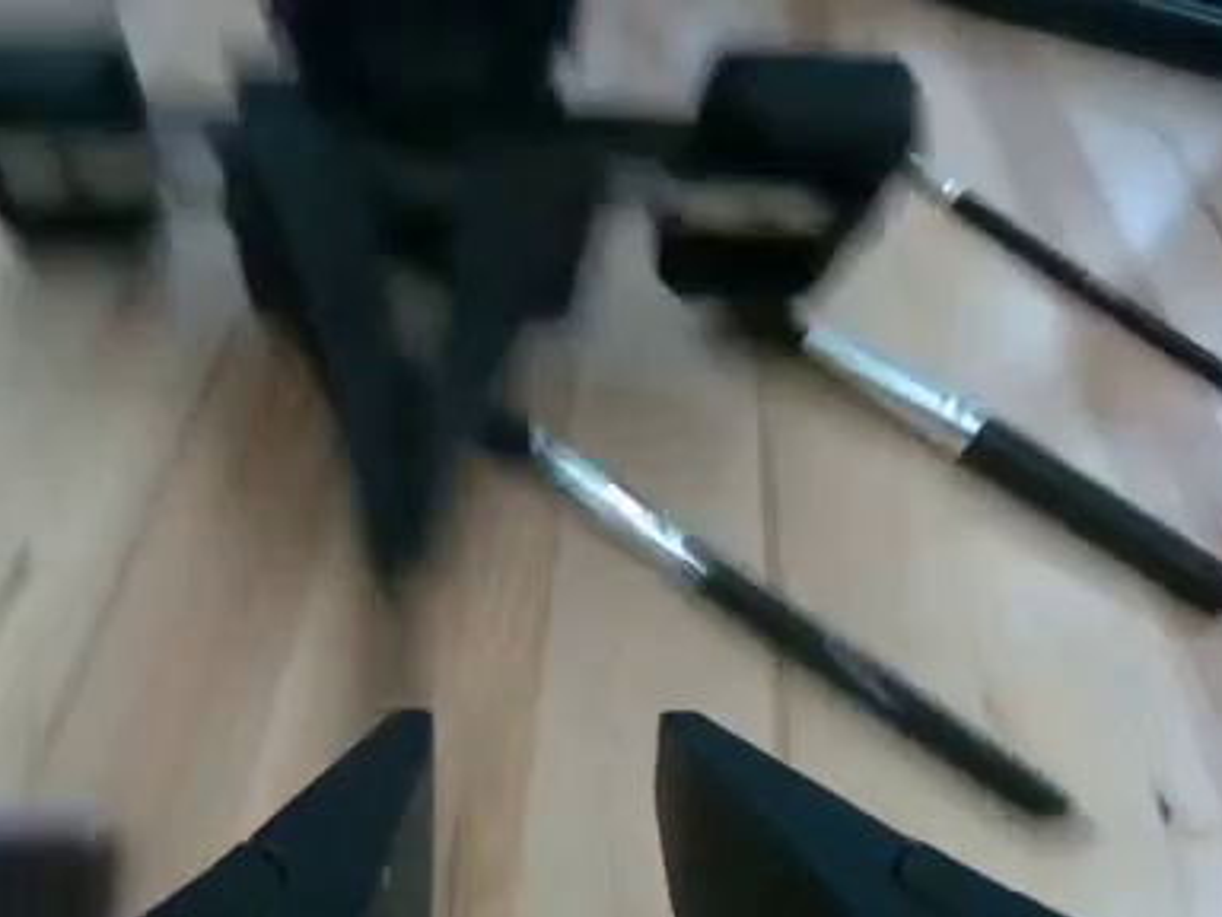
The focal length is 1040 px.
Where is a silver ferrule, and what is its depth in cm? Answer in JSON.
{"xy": [937, 412], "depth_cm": 24.6}
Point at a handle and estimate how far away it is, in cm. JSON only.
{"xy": [1000, 456], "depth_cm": 23.9}
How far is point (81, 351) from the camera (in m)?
0.22
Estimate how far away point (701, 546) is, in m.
0.21
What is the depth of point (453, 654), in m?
0.18
